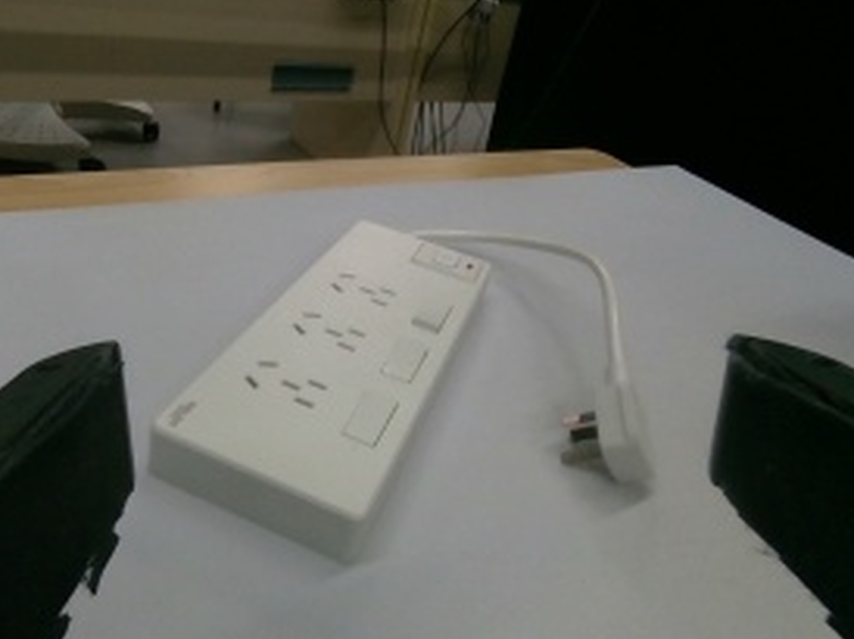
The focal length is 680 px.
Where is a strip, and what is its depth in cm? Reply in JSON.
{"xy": [325, 378], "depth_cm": 28.3}
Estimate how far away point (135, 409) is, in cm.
28.6
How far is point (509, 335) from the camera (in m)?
0.382
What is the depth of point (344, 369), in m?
0.290
